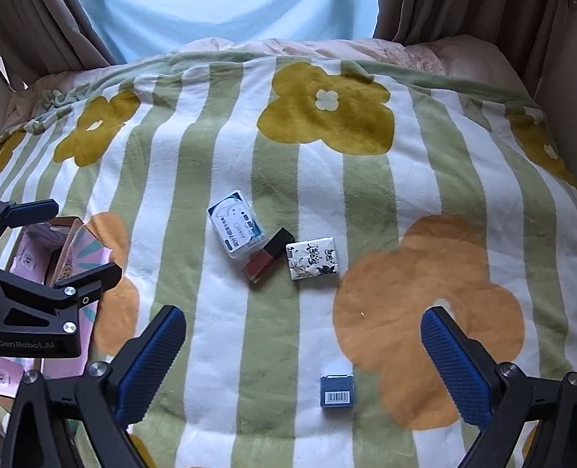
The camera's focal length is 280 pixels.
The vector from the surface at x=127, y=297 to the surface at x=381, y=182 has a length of 0.40 m.
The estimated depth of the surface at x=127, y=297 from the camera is 0.36 m.
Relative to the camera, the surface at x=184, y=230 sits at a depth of 0.40 m.
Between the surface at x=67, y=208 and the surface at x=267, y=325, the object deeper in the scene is the surface at x=67, y=208.
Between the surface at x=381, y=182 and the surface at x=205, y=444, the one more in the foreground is the surface at x=205, y=444.
